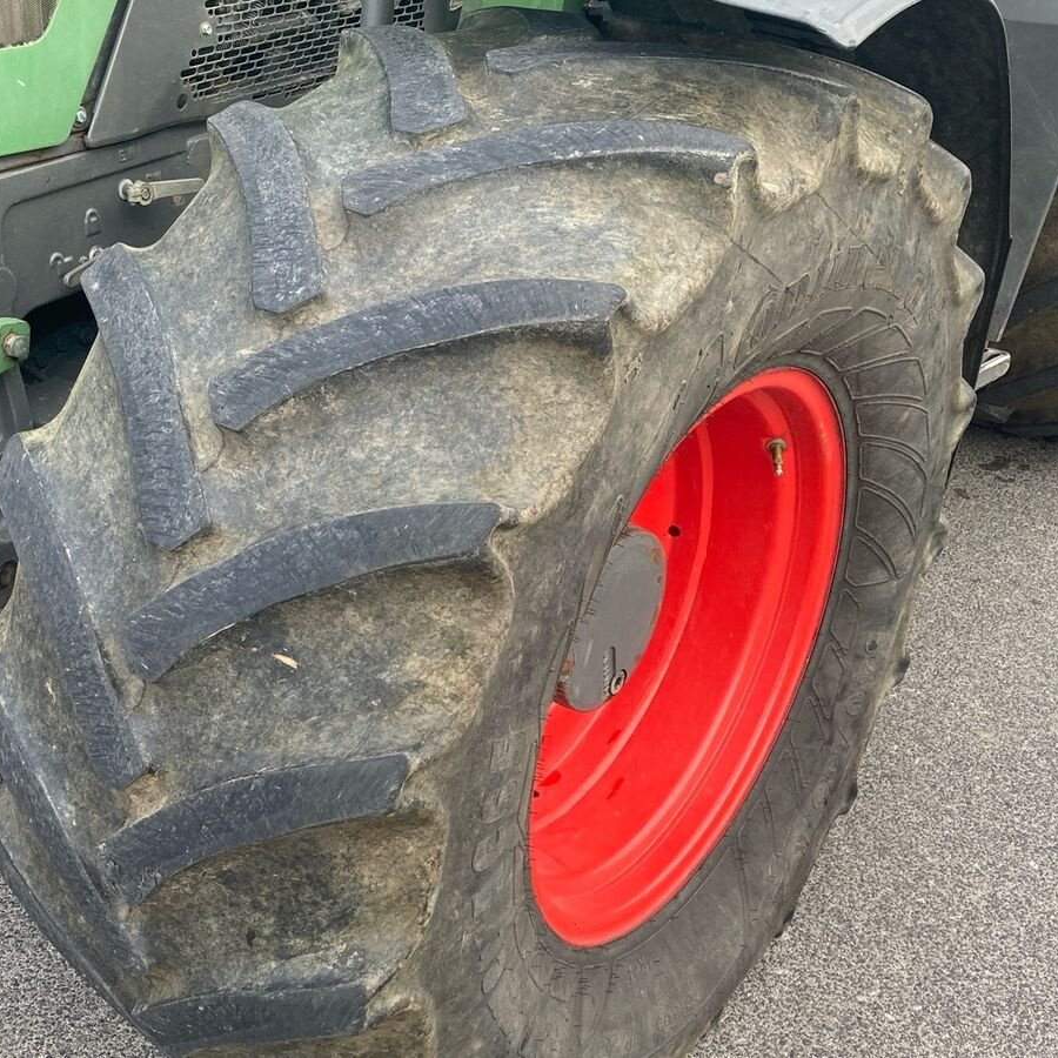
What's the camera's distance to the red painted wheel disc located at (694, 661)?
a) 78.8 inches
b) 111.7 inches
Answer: b
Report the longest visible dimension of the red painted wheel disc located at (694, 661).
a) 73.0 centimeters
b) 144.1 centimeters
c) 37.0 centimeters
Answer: a
